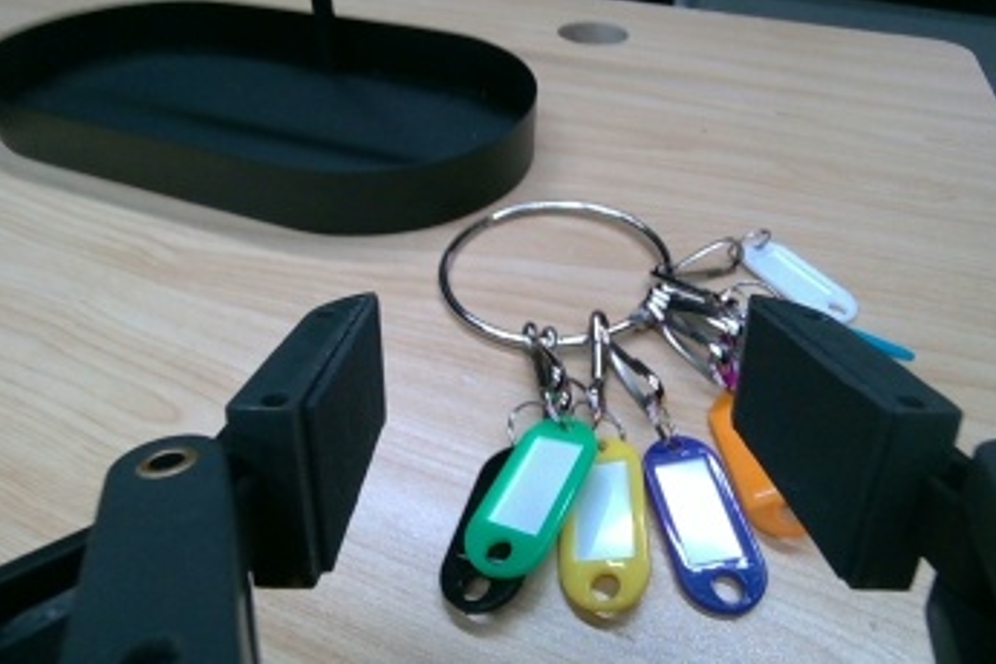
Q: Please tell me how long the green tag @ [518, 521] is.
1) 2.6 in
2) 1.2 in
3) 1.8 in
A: 3
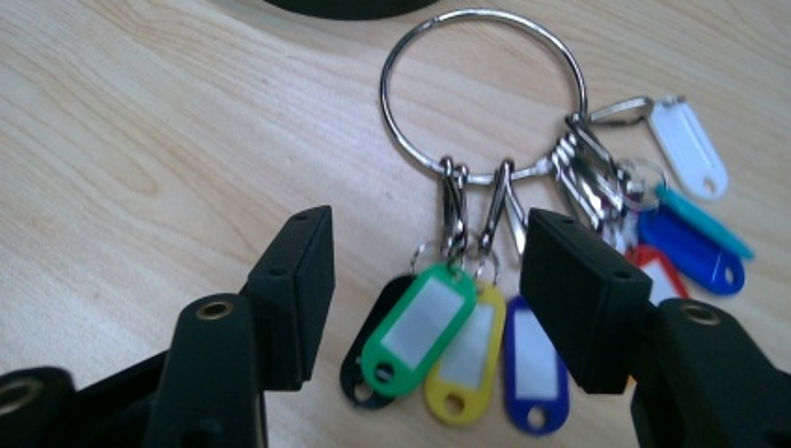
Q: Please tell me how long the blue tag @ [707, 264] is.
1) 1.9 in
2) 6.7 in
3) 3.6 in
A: 1
